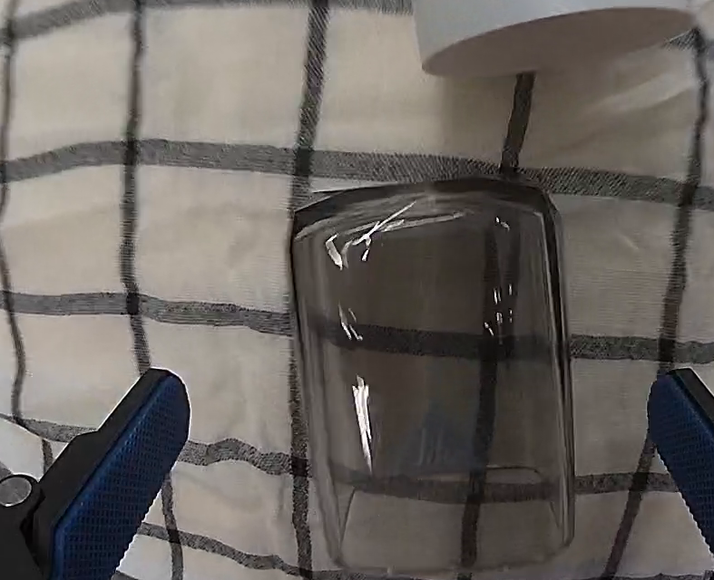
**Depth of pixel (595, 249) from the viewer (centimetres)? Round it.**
17

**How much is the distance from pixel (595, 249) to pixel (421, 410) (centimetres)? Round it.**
8

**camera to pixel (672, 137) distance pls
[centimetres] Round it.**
15

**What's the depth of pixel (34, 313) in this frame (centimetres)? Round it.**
20

